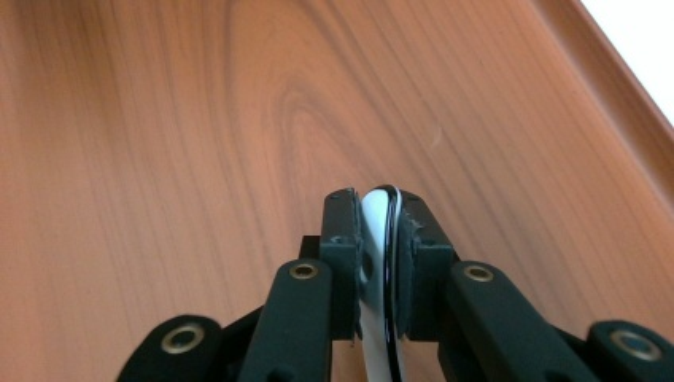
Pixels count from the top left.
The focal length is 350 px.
Comparing the tray seen at <159, 120> and the surface at <444, 245>, the more distant object is the tray seen at <159, 120>.
The offset in depth of the surface at <496, 113> relative to the surface at <340, 311> is 6.4 centimeters.
Seen from the camera, the surface at <600, 172> lies at a depth of 13.0 centimeters.
The surface at <568, 225> lies at roughly 12.5 centimeters from the camera.
